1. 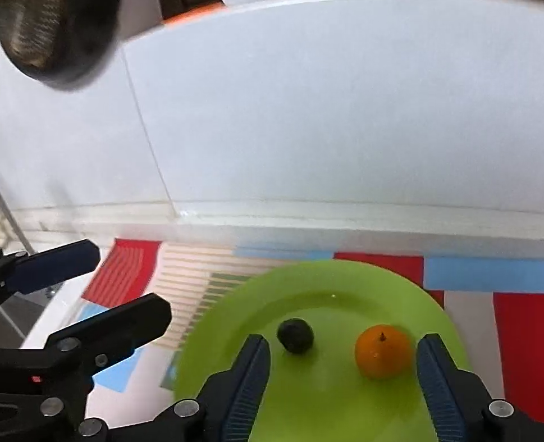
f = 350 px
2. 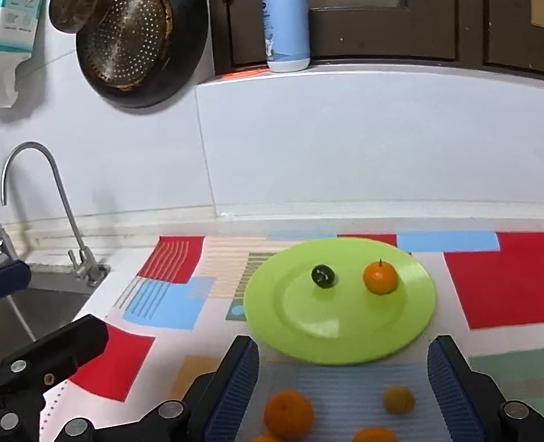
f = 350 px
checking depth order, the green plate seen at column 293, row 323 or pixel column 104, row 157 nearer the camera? the green plate seen at column 293, row 323
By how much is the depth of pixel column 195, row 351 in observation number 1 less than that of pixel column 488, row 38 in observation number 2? 120 mm
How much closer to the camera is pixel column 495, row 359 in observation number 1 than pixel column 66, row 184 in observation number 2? 371 mm
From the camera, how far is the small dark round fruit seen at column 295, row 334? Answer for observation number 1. approx. 251 mm
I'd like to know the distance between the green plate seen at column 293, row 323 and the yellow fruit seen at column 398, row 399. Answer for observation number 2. approx. 150 mm
